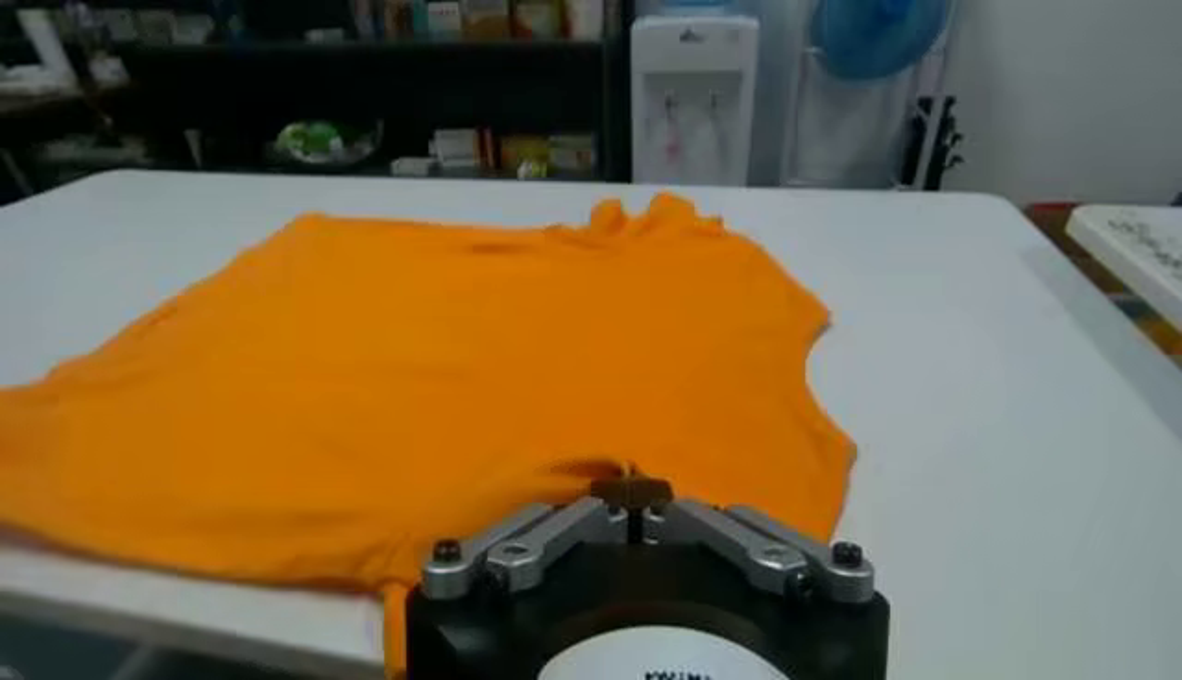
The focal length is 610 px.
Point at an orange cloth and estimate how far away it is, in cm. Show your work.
Location: (399, 381)
Opposite edges: (43, 535), (816, 301)
Size in pixels = sqrt((816 - 43)**2 + (535 - 301)**2) = 808 px
Real size ~ 49.8 cm
Distance from the camera = focal length * real size / size in pixels = 610 * 49.8 / 808 = 37.6 cm
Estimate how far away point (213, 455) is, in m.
0.354
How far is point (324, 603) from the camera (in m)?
0.271
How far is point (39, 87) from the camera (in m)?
1.630
